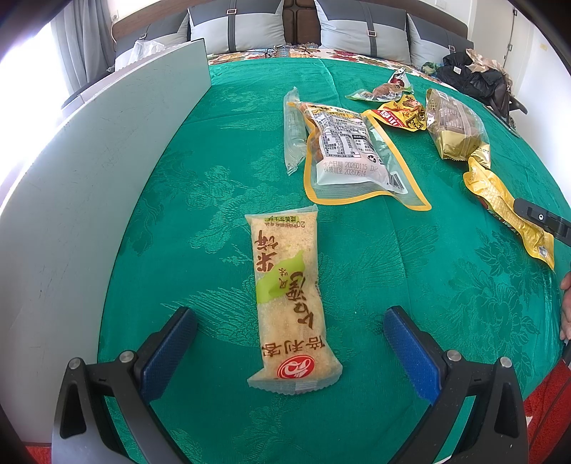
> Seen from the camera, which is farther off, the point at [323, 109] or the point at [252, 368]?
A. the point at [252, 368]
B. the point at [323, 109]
B
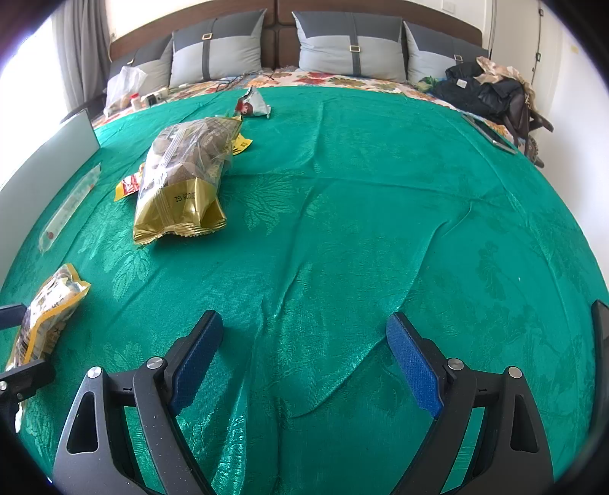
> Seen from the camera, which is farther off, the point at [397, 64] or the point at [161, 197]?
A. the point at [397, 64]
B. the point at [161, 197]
A
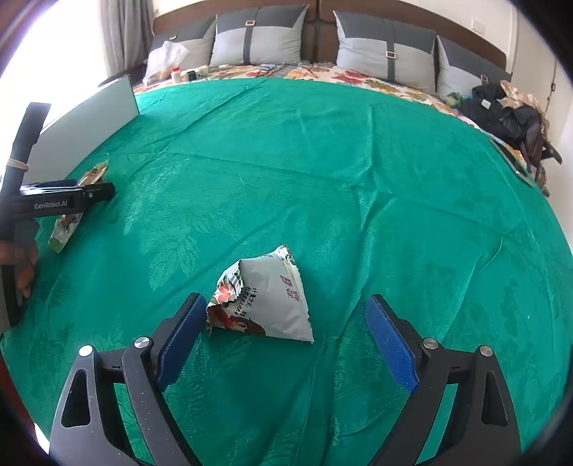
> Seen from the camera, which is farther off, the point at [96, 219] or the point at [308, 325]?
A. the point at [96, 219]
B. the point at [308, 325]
A
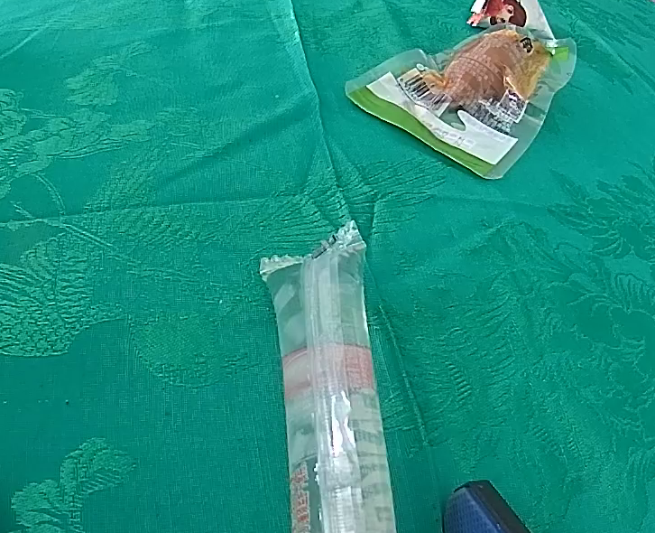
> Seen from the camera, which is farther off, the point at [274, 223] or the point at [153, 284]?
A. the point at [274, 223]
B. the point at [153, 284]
A
